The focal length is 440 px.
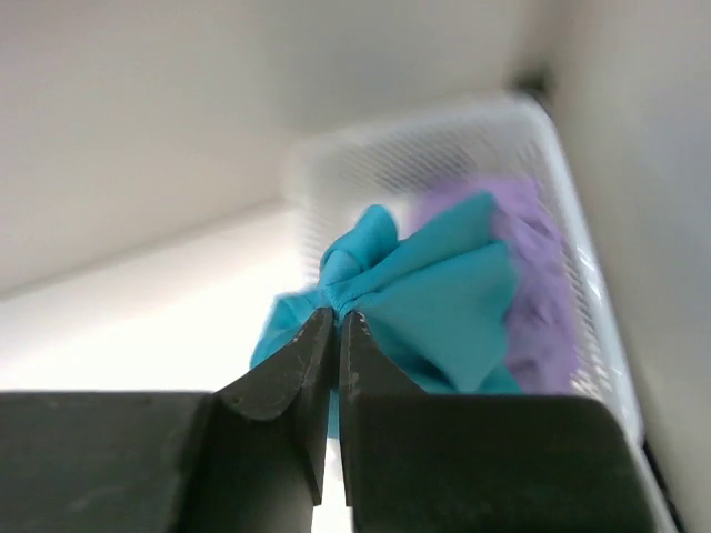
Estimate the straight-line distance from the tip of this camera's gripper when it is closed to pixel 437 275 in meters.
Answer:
0.047

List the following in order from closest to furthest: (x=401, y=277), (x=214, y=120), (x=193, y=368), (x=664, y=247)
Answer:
(x=401, y=277), (x=664, y=247), (x=214, y=120), (x=193, y=368)

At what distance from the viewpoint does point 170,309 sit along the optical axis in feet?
1.841

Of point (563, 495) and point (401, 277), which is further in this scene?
point (401, 277)

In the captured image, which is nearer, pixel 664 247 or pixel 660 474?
pixel 664 247

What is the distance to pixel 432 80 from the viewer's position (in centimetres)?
42.5

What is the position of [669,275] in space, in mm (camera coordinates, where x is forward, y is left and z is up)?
(352, -257, -2)

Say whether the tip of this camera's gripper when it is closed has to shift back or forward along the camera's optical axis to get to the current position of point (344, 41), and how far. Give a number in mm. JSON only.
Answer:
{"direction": "forward", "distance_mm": 209}

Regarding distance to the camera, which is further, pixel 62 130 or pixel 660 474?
pixel 660 474

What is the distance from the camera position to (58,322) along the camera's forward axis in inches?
23.03

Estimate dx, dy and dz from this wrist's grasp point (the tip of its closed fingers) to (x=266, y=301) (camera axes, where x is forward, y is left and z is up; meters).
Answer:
(0.392, 0.105, -0.019)

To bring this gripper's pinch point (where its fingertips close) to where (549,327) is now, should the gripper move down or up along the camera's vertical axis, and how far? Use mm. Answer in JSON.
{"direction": "down", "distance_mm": 32}

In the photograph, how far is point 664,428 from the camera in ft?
1.318

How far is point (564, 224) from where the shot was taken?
40.8 centimetres

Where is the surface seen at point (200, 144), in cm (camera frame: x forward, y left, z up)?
(42.3, 15.2, 12.5)

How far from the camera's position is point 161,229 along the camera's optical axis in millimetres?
539

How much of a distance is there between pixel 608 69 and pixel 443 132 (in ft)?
0.501

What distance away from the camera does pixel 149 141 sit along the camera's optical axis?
0.402 metres

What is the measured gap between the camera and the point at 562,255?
407 millimetres

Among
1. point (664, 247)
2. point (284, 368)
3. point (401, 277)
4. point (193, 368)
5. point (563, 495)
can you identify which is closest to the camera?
point (563, 495)

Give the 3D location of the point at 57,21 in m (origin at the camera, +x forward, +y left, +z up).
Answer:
(0.285, 0.198, 0.167)

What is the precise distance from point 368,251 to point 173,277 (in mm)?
468

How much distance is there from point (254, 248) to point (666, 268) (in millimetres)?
440

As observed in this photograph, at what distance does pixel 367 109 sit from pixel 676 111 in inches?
10.19

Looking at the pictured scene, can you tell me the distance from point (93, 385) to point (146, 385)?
7.5 cm

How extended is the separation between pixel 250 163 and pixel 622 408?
1.399ft

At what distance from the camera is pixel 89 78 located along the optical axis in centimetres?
32.8
